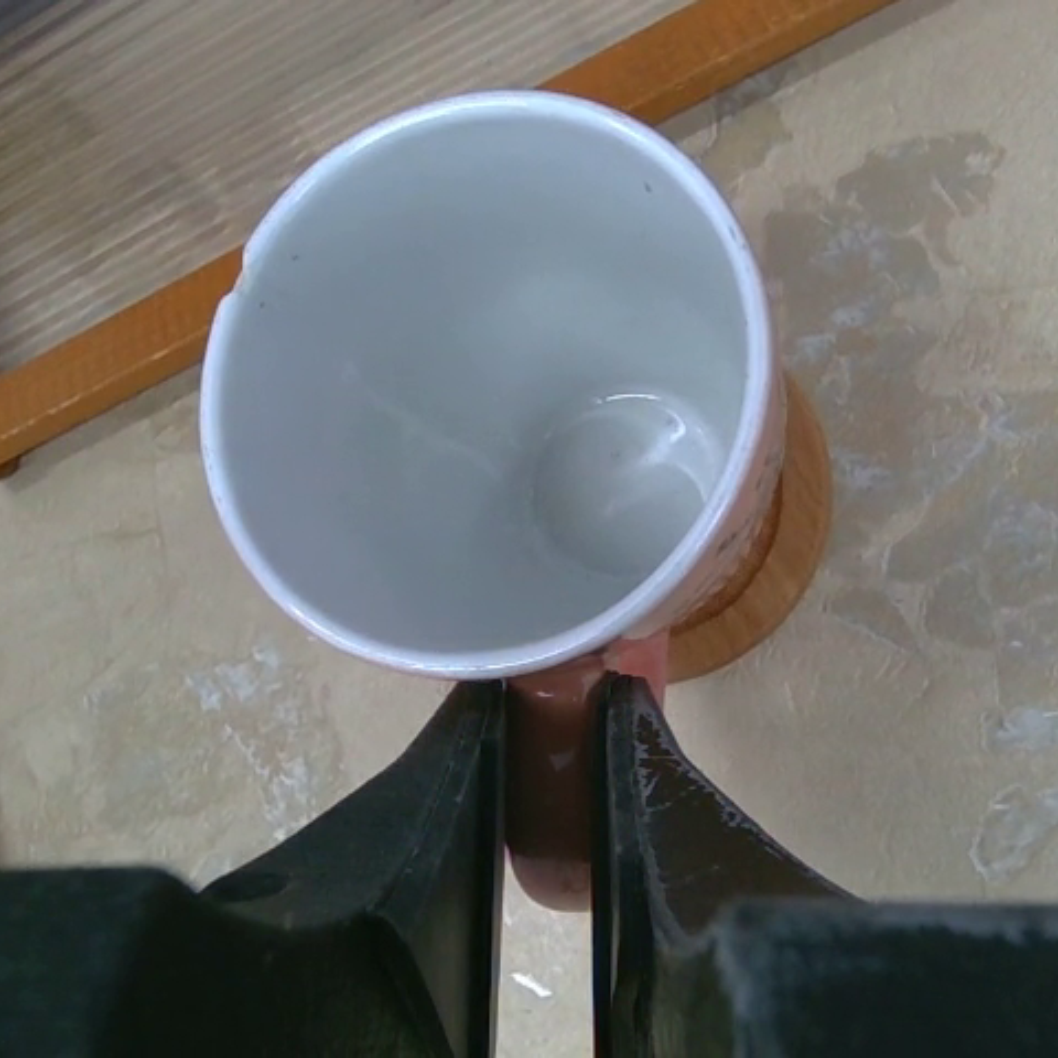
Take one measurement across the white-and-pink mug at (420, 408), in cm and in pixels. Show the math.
Real size ~ 7.1 cm
Opposite edges: (208, 480), (766, 293)
Size in pixels = sqrt((766 - 208)**2 + (480 - 293)**2) = 589 px
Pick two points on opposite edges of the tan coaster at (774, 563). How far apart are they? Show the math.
Real size ~ 6.1 cm
Opposite edges: (713, 671), (823, 430)
Size in pixels = sqrt((823 - 713)**2 + (671 - 430)**2) = 265 px
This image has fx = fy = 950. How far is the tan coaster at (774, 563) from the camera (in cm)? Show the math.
Depth = focal length * real size / size in pixels = 950 * 6.1 / 265 = 21.9 cm
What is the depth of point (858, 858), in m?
0.209
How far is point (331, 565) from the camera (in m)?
0.125
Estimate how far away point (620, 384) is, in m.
0.178
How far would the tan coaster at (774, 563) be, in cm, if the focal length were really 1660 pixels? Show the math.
Depth = focal length * real size / size in pixels = 1660 * 6.1 / 265 = 38.2 cm
